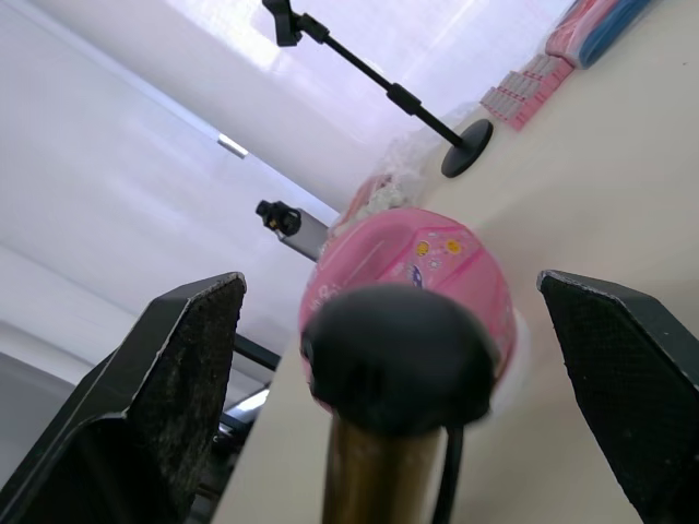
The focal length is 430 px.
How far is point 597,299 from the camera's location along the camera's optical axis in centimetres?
7.9

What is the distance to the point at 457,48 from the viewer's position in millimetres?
668

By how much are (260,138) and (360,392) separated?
965 mm

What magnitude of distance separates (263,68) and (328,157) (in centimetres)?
22.3

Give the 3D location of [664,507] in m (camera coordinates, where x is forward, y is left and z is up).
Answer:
(0.065, -0.048, -0.039)

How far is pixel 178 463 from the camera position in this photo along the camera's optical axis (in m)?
0.067

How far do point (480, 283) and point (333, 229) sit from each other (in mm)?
551

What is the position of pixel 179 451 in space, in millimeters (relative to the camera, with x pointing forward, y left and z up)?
(67, 28, -31)

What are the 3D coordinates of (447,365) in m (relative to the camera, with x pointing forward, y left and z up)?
(0.076, -0.017, -0.020)

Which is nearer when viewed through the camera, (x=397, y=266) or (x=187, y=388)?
(x=187, y=388)

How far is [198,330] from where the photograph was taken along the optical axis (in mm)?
75

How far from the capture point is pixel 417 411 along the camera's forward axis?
0.238 feet

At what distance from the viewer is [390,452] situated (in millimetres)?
76

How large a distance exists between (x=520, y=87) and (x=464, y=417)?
1.850ft

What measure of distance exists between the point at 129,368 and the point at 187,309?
1.4 centimetres

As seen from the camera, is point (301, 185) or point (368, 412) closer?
point (368, 412)

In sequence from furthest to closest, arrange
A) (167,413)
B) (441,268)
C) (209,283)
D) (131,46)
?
1. (131,46)
2. (441,268)
3. (209,283)
4. (167,413)

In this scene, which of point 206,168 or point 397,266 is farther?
point 206,168

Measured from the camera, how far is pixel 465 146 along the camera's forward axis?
23.85 inches

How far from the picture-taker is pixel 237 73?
0.874 metres

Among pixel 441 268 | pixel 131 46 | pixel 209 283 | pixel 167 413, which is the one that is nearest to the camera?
pixel 167 413

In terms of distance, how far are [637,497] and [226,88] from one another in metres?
0.981

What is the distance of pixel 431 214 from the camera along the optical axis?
0.294 metres
